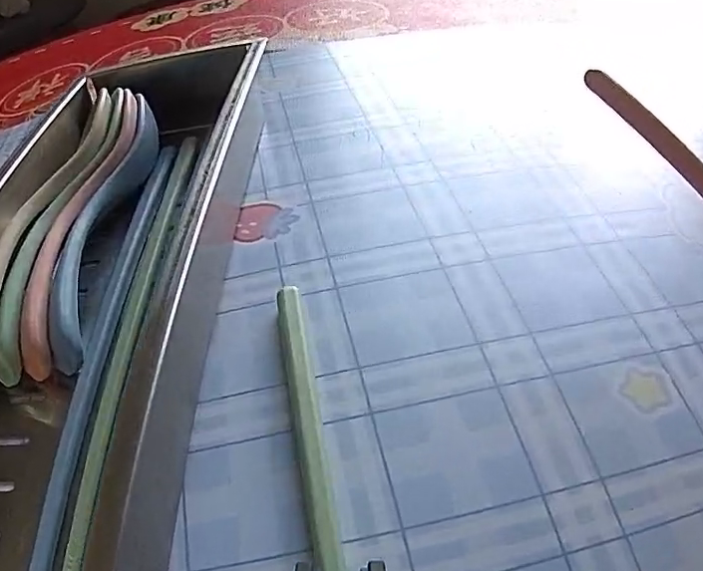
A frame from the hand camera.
I'm trying to tell which is farther from the camera, pixel (476, 467) or pixel (149, 70).
A) pixel (149, 70) B) pixel (476, 467)
A
is pixel (501, 142) further away than 20 in from cam
A) No B) Yes
A
Check if pixel (643, 380) is closer to camera than pixel (507, 182).
A) Yes B) No
A
Depth of pixel (266, 254) minus depth of pixel (141, 519)?
A) 4.1 in B) 2.9 in
A
Between pixel (507, 182) and pixel (476, 467), what's the distance?
A) 8.7 in B) 5.0 in C) 15.0 in
B
What distance is there between pixel (266, 254) and pixel (141, 519)?
A) 3.0 in B) 4.6 in
B
